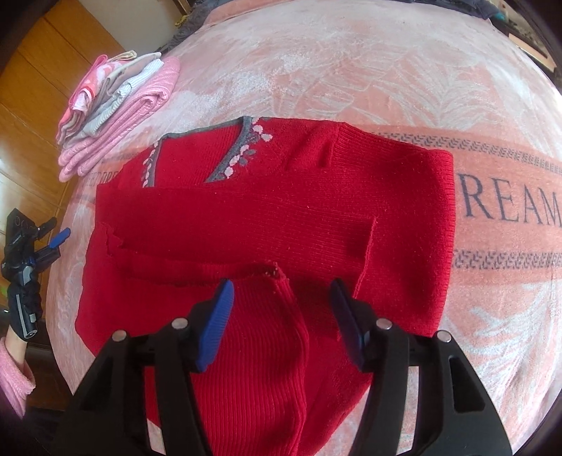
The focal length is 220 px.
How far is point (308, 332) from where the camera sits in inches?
5.13

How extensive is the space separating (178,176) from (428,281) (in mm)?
271

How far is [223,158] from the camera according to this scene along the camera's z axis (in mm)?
218

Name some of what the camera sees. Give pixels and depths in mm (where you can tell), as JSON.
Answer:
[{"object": "peach-pink plush blanket", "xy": [404, 81], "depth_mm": 185}, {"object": "fluffy pink sleeve", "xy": [14, 379]}, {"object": "wooden wardrobe", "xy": [46, 63]}, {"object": "red ribbed knit sweater", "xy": [267, 218], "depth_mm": 164}]

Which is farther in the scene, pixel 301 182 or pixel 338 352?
pixel 301 182

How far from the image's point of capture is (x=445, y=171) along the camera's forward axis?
0.12 meters

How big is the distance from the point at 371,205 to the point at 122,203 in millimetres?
318

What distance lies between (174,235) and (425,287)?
8.34 inches

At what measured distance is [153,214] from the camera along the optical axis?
0.21 m

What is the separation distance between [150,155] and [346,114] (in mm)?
292

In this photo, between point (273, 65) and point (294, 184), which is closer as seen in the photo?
point (294, 184)

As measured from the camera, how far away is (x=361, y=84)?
203 millimetres

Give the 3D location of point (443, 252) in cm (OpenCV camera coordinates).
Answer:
(10.1, 1.4, 10.7)

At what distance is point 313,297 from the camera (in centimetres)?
13.4

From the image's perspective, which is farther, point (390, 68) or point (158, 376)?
point (390, 68)

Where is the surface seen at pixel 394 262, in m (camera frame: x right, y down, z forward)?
(0.071, 0.021, 0.123)

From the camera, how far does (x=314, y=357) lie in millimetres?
124

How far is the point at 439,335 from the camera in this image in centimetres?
6.2
